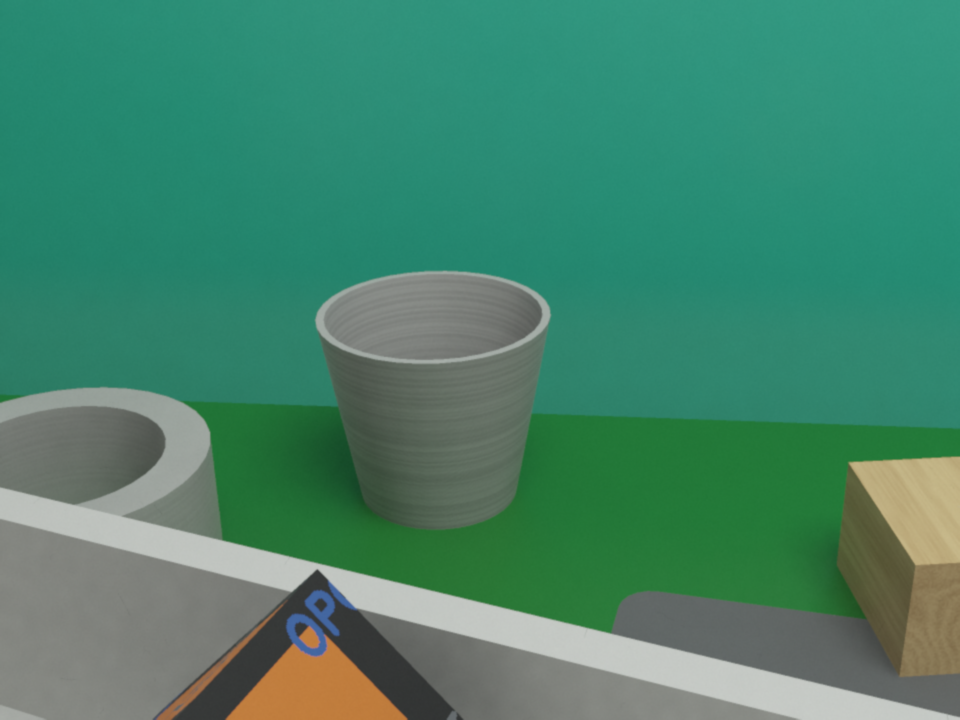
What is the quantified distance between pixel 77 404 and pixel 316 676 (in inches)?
10.19

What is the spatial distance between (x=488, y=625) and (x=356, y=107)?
37.7 cm

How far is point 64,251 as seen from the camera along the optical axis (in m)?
0.70

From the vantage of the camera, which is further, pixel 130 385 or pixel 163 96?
pixel 130 385

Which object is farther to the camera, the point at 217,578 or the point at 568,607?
the point at 568,607

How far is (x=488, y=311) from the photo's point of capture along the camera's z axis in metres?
0.54

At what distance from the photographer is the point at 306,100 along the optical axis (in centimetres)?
64.7

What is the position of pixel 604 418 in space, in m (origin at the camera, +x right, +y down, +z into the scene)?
(0.056, 0.026, 0.587)

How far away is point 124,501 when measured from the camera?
43.6 cm

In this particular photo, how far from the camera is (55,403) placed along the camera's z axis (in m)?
0.50

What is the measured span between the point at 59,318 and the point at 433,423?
32.1 centimetres

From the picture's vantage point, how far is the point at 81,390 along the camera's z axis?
513mm

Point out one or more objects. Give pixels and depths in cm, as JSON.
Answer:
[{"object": "cup", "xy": [435, 411], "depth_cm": 47.4}]

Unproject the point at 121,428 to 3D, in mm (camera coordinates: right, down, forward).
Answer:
(-137, 26, 502)

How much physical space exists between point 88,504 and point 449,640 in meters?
0.17

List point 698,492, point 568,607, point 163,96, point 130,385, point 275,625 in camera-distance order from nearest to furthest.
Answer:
point 275,625
point 568,607
point 698,492
point 163,96
point 130,385

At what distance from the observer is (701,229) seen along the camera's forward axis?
65.2 centimetres

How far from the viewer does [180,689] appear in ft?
1.23
